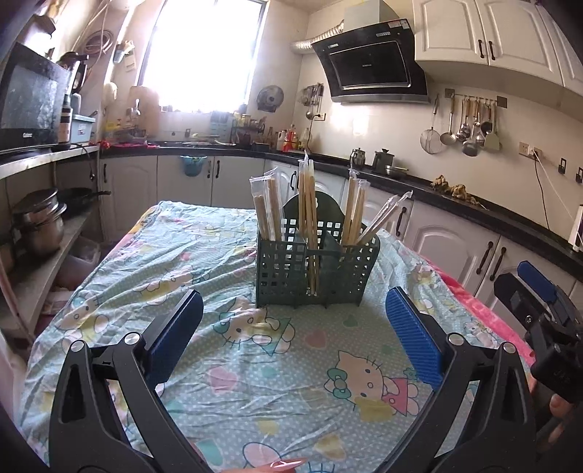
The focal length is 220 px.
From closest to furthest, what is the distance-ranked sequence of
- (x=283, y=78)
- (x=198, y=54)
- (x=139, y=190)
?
1. (x=139, y=190)
2. (x=198, y=54)
3. (x=283, y=78)

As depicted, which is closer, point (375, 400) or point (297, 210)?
point (375, 400)

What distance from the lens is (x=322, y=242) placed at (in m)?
0.367

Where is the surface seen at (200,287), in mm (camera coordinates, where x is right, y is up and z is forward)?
(-141, -88, 323)

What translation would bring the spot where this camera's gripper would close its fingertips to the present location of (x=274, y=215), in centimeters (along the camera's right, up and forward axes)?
(-1.8, 5.4, 12.9)

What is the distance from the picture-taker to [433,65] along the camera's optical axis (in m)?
0.795

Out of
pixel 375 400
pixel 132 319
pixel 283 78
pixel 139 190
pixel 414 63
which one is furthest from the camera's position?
pixel 283 78

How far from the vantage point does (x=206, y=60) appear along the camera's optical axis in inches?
62.51

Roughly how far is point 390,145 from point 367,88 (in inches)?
18.58

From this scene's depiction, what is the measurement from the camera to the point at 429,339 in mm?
65

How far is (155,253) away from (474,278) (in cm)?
97.6

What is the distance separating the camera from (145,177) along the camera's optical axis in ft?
4.031

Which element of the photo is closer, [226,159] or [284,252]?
[284,252]

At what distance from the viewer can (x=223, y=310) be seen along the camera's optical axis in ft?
0.956

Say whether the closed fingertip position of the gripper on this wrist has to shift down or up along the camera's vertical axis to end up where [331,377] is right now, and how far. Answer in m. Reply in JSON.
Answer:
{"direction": "down", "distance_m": 0.130}

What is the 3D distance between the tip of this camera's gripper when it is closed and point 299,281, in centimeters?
19.0

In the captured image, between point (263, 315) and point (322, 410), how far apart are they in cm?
15.7

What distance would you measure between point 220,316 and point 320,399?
0.553 ft

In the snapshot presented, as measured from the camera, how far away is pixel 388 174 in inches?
46.04

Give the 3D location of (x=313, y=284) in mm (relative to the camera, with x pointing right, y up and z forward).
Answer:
(33, -78, 326)

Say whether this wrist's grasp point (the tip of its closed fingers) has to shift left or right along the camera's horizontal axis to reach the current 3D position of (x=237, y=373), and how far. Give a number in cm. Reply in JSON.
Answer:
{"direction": "left", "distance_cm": 5.8}

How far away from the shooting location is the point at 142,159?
46.24 inches

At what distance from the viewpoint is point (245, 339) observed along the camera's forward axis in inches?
9.90

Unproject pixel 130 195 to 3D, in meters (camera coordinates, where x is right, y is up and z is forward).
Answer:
(-1.070, 0.241, 1.203)

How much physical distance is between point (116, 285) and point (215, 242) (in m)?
0.252

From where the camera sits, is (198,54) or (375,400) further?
(198,54)

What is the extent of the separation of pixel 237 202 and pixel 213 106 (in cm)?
101.9
